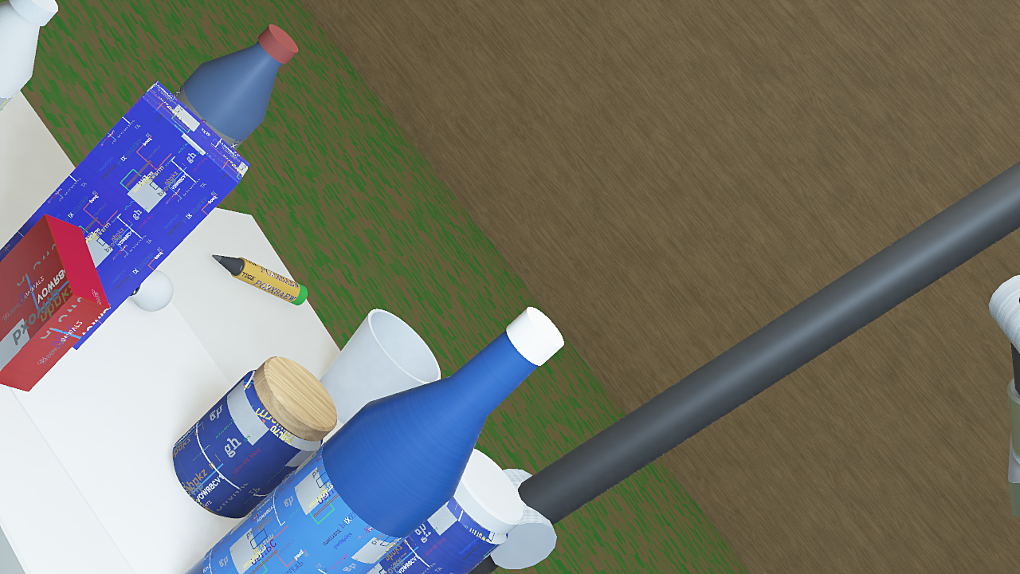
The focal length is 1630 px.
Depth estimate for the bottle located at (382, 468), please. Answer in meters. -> 0.94 meters
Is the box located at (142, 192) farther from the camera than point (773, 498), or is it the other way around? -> point (773, 498)
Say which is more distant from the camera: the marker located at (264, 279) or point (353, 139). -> point (353, 139)
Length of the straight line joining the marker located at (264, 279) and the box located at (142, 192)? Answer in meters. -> 0.33 meters
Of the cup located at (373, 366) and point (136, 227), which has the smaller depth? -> point (136, 227)
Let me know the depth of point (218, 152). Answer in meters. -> 1.10 meters
